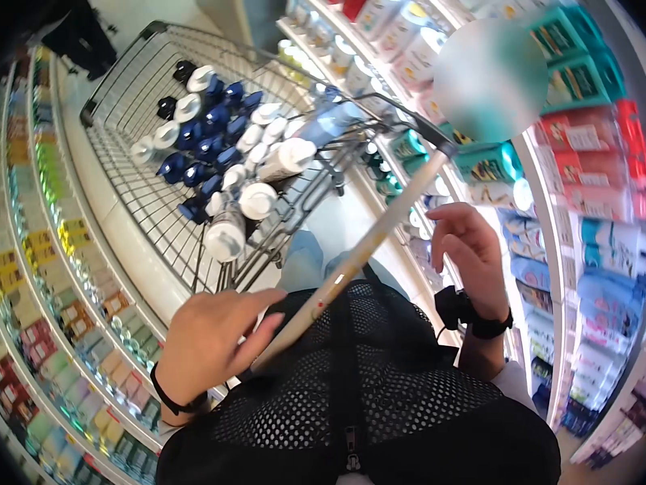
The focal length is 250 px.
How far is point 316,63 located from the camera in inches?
31.54

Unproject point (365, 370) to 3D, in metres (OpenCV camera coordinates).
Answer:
(0.043, 0.131, 0.228)

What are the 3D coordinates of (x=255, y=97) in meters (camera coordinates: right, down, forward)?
(-0.177, -0.374, 0.545)

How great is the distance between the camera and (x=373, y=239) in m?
0.34

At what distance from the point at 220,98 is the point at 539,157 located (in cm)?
75.5

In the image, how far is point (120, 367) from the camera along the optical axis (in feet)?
2.54

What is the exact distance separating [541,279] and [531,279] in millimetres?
45

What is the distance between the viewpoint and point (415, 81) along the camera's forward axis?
47.4 centimetres

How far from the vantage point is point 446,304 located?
26.8 cm

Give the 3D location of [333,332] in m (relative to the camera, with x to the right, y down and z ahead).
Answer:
(0.014, 0.125, 0.329)

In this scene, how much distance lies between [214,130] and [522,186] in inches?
30.13

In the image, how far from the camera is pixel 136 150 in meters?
0.49

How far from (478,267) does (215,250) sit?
1.241 feet

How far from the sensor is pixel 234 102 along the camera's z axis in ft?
1.97

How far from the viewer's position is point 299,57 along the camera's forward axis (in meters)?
0.84

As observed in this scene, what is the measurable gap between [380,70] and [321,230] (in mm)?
1087

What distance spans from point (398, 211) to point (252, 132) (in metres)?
0.43

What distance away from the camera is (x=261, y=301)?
7.13 inches
